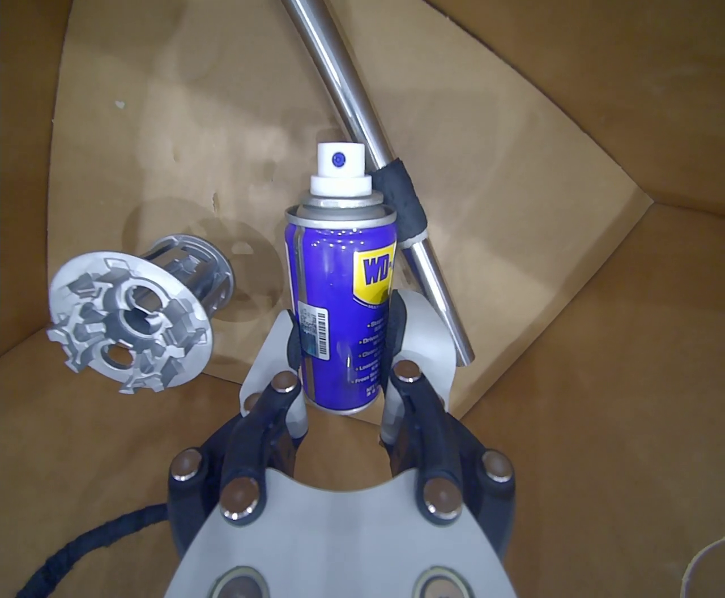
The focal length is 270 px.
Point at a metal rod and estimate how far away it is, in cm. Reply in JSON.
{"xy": [351, 102], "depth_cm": 10.2}
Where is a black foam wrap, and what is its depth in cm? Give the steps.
Location: (400, 186)
Edges: (384, 166), (416, 235)
Span in the image = sqrt((416 - 384)^2 + (235 - 166)^2) = 76 px
True span ≈ 3.3 cm
Distance = focal length * true span / span in the image = 270 * 3.3 / 76 = 11.7 cm
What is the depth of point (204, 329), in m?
0.10
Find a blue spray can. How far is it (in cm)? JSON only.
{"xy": [335, 267], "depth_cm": 9.6}
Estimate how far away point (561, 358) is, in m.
0.17
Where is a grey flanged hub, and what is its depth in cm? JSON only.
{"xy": [131, 323], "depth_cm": 9.9}
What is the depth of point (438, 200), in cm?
13.6
